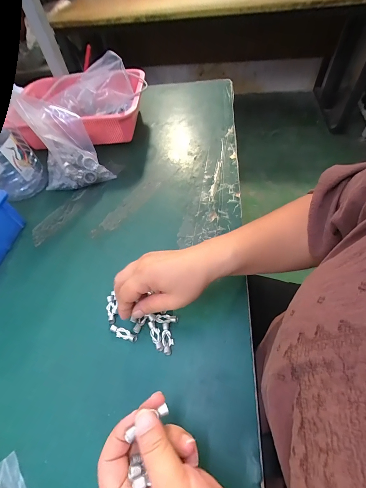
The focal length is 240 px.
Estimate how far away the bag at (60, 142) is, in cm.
46.2
